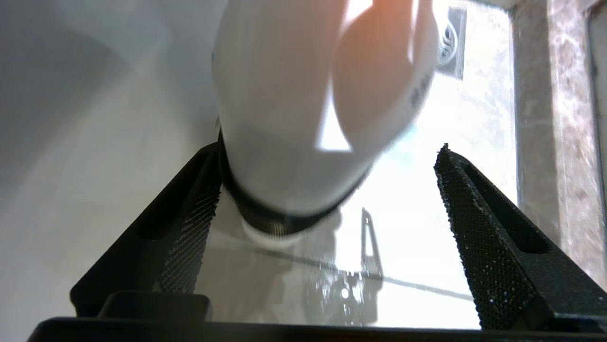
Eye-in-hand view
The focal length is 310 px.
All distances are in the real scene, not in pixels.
spatial distance the point at column 139, row 248 to the point at column 542, row 263: 97 millimeters
the point at column 562, row 280 distance from lens: 69 millimeters
the point at column 583, row 309–the point at column 592, row 292 distance: 7 millimeters
measured distance the point at column 554, row 282 to the point at column 539, row 250: 12 millimeters
camera depth of the point at column 583, row 309: 64 millimeters
measured depth of the point at column 542, row 263: 73 millimeters
the point at column 539, row 250 observed depth: 79 millimeters
